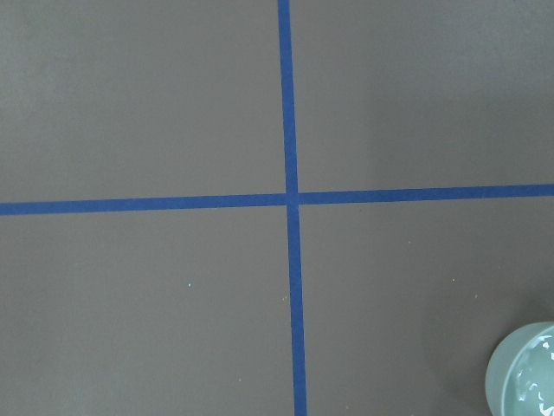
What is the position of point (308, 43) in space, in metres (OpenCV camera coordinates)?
(0.027, -0.142, 0.343)

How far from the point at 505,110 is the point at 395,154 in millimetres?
105

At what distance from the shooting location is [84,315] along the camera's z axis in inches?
12.84

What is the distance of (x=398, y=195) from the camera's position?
0.34 metres

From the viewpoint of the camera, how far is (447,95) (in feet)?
1.13

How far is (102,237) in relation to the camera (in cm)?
33.0

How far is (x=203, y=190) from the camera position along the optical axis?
13.17 inches

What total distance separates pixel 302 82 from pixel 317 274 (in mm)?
162

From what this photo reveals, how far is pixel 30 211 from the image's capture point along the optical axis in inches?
12.99

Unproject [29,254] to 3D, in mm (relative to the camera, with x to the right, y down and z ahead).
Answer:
(-202, 36, 328)

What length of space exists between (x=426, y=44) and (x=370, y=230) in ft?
0.55

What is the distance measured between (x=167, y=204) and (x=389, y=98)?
0.21 meters

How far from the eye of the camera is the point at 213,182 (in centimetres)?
33.5

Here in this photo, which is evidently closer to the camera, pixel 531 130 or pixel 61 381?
pixel 61 381

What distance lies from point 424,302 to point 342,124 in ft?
0.54

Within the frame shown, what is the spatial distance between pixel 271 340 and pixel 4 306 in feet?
0.72

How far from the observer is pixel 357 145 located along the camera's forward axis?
0.34 meters

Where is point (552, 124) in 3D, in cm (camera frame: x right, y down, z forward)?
(23.8, -7.4, 34.6)

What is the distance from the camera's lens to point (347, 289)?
333 mm
